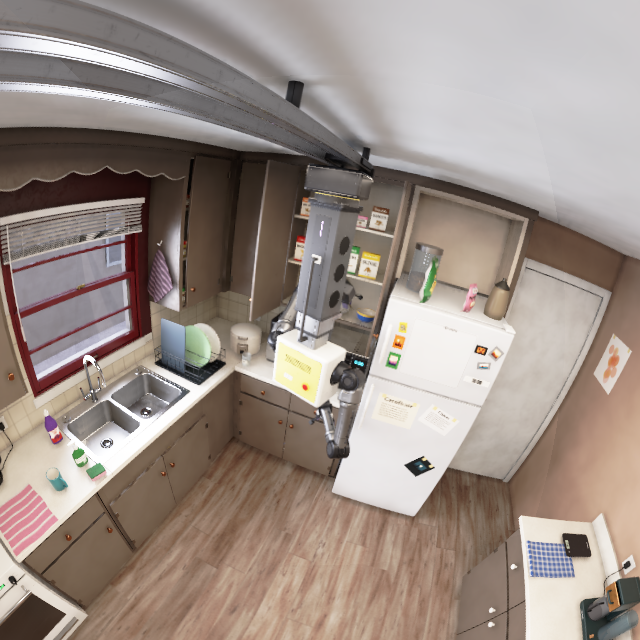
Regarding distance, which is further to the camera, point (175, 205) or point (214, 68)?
point (175, 205)

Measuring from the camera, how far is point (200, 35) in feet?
0.937

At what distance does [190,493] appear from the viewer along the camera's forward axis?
6.737 feet

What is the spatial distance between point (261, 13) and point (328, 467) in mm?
2615

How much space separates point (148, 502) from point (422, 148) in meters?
2.307

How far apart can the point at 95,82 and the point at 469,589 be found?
105.76 inches

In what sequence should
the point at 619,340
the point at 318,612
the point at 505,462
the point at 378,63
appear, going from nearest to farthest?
the point at 378,63 → the point at 318,612 → the point at 619,340 → the point at 505,462

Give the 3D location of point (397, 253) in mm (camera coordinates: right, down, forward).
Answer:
(494, -424, 1920)

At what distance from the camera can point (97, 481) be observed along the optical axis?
1.100 meters

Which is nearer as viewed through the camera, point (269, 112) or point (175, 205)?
point (269, 112)

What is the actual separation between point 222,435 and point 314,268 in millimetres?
1805

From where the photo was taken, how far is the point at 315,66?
0.400m

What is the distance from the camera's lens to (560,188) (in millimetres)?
748

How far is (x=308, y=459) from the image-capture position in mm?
2374

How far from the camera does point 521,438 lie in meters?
2.355

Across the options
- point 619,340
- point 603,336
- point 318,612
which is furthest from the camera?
point 603,336

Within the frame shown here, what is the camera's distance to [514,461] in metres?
2.451

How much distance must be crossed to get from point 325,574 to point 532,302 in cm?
247.1

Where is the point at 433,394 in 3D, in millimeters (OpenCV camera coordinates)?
(669, 439, 1723)

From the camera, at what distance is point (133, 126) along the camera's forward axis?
38.36 inches

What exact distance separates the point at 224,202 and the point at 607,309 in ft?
10.052

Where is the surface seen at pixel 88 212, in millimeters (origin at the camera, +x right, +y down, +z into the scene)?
(-1256, -583, 1298)

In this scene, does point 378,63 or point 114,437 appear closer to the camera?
point 378,63
